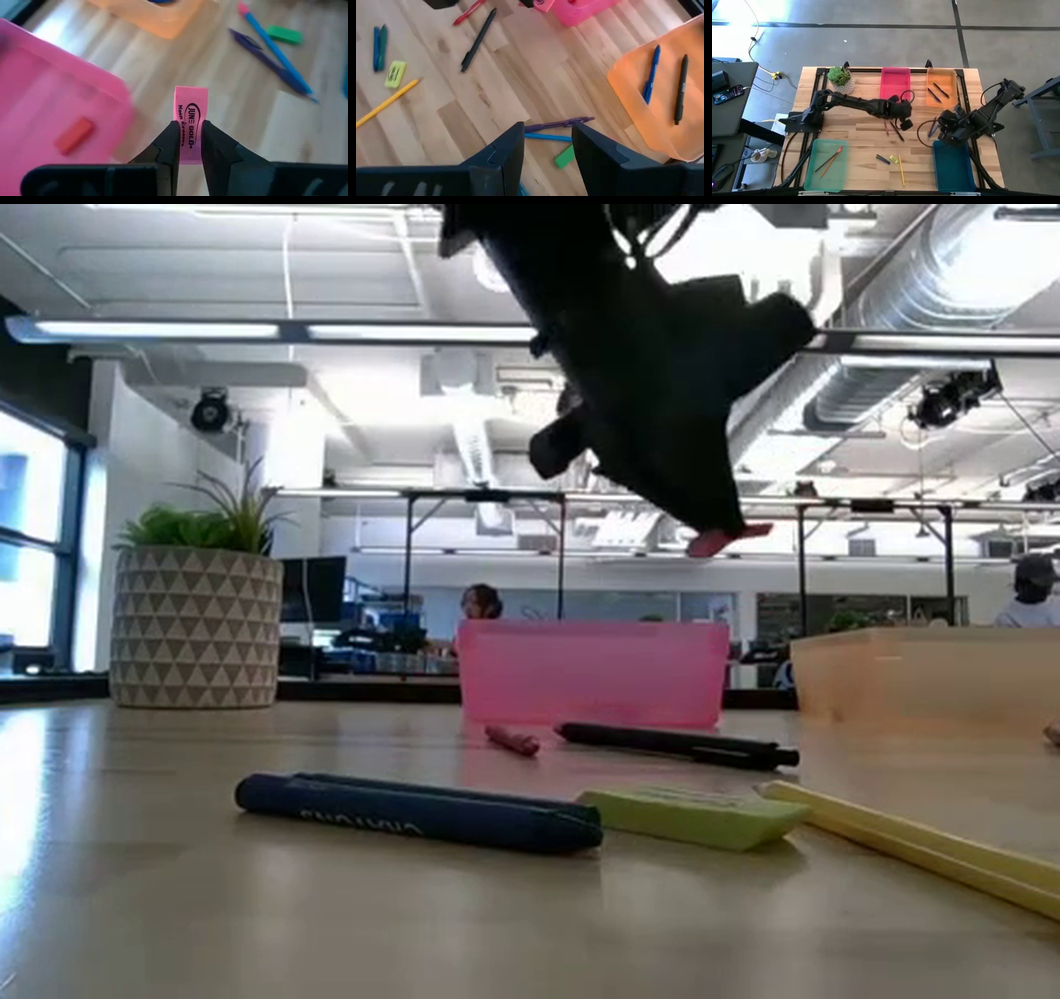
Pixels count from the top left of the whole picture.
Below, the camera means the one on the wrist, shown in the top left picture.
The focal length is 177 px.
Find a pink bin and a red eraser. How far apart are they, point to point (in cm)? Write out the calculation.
Pink bin: at (32, 81), depth ≈ 25.2 cm
Red eraser: at (74, 135), depth ≈ 21.5 cm
Difference in the image plane ≈ 10.8 cm
Depth difference = 25.2 - 21.5 = 3.7 cm
Straight-line distance = sqrt(difference in the image plane^2 + depth difference^2) = sqrt(10.8^2 + 3.7^2) = 11.4 cm
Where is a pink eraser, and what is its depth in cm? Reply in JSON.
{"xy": [191, 106], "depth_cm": 10.2}
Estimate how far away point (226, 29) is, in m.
0.271
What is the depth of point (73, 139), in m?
0.213
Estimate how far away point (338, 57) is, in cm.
24.5
